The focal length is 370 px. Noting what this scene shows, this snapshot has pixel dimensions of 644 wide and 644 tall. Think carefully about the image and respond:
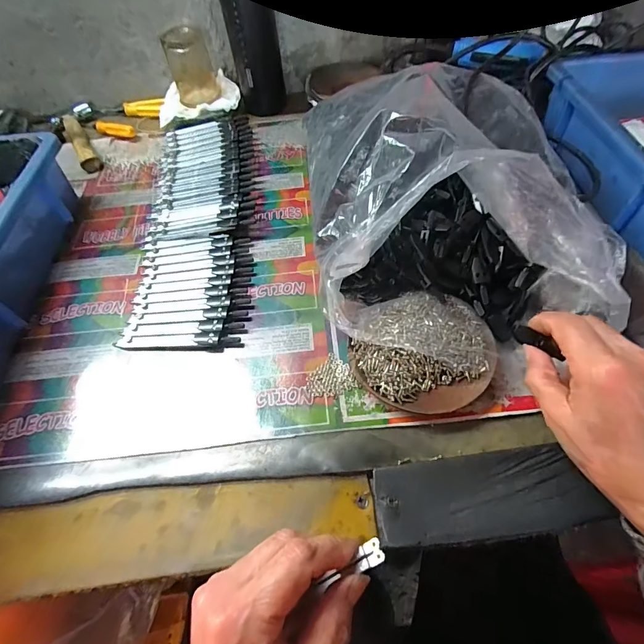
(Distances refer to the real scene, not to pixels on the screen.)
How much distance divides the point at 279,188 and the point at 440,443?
33.5 cm

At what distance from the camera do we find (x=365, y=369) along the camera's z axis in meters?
0.290

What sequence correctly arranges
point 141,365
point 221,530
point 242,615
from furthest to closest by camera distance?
point 141,365 > point 221,530 > point 242,615

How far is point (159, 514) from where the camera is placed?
0.257 meters

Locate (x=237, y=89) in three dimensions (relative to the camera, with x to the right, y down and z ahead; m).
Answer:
(-0.124, -0.342, 0.538)

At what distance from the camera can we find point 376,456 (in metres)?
0.267

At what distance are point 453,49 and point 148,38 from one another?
1.358 feet

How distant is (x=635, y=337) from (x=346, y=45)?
0.527m

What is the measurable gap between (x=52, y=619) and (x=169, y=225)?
0.471m

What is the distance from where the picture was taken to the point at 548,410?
0.237m

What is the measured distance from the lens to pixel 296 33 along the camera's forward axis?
0.521m

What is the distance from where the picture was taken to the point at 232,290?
355mm

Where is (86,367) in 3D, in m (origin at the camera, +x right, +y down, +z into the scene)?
(-0.209, 0.040, 0.326)

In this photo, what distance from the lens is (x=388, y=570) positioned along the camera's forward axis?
1.277ft

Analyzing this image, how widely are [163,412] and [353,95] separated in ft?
1.157

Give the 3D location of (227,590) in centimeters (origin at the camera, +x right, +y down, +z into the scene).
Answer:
(-4.4, 12.5, 17.1)

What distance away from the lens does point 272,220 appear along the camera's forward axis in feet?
1.370

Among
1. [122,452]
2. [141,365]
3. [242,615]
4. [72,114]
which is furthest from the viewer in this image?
[72,114]

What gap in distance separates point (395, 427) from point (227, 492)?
5.16 inches

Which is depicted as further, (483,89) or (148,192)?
(148,192)

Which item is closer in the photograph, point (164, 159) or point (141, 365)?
point (141, 365)

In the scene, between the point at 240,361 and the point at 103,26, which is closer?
the point at 240,361

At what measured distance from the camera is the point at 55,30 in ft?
1.556
